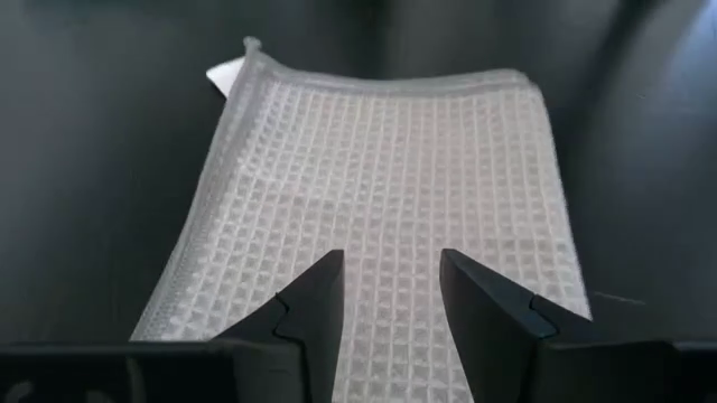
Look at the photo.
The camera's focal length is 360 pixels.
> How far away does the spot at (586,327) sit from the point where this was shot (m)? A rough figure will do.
0.06 m
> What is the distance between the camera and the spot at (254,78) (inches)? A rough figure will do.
10 in
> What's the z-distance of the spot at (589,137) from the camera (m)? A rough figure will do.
0.21 m
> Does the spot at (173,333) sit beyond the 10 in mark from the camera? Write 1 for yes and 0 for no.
0
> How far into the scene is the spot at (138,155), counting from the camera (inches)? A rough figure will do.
8 in
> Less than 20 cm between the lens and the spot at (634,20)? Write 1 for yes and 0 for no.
0
